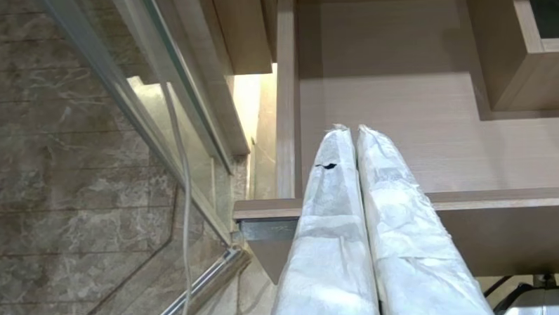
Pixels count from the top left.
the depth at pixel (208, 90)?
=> 24.2 inches
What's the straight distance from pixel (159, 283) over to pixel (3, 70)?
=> 21.0 inches
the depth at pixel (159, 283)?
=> 27.3 inches
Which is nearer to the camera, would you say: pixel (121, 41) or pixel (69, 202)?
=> pixel (121, 41)
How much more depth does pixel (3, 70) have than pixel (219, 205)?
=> 9.2 inches
